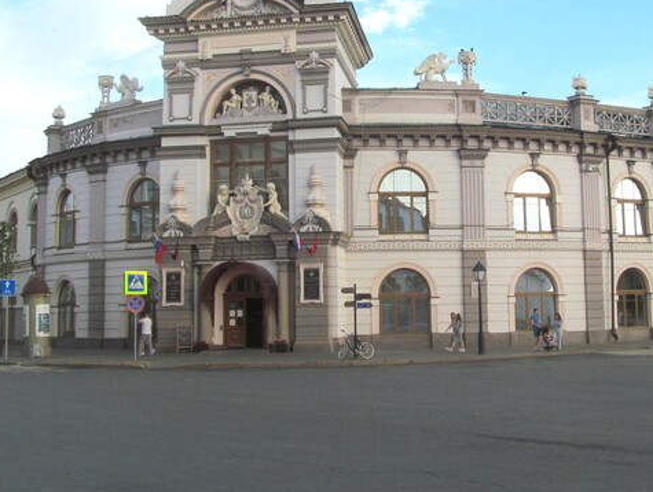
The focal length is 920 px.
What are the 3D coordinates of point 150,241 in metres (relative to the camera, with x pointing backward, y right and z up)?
(-39.10, -7.24, 0.24)

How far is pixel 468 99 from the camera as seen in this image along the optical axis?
36431 mm

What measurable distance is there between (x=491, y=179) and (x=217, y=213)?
35.5 ft

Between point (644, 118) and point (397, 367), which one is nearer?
point (397, 367)

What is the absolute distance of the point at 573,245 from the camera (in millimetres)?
37443

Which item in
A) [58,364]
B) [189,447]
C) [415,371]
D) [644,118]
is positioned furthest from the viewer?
[644,118]

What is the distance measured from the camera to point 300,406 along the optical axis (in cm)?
1744

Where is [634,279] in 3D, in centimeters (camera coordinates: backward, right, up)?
(-3900, 1324, -148)

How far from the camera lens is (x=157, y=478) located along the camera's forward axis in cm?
1019

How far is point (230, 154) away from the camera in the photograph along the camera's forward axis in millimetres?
35607

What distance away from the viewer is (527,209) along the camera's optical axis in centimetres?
3712

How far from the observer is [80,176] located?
4227 cm

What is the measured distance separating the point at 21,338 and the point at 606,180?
30479 millimetres

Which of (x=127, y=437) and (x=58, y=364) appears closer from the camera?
(x=127, y=437)

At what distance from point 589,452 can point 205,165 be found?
2626 cm

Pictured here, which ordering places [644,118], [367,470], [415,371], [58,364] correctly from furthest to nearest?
[644,118] → [58,364] → [415,371] → [367,470]

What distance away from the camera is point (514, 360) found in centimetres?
3069

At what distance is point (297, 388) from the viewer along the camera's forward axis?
21.6 metres

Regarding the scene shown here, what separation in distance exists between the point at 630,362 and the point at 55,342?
26449 mm

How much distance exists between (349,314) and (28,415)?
19706mm

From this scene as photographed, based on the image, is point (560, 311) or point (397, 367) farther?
point (560, 311)

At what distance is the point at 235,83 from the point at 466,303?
12.3m

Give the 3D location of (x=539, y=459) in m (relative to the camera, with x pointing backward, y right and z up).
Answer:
(-10.85, 2.49, -2.49)
